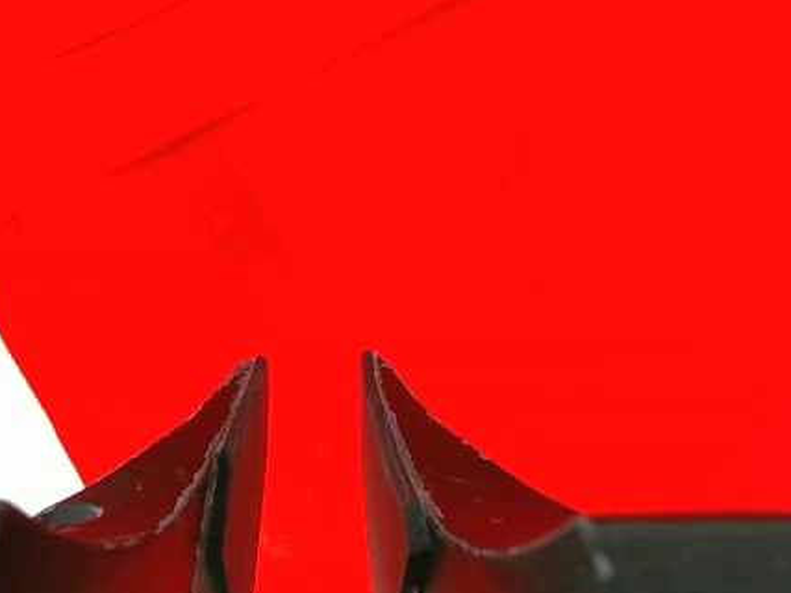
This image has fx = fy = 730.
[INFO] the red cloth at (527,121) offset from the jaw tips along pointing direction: 0.045 m
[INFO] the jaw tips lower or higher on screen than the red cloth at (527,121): Lower
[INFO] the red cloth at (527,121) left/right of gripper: Right
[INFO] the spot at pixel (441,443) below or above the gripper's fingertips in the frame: Below
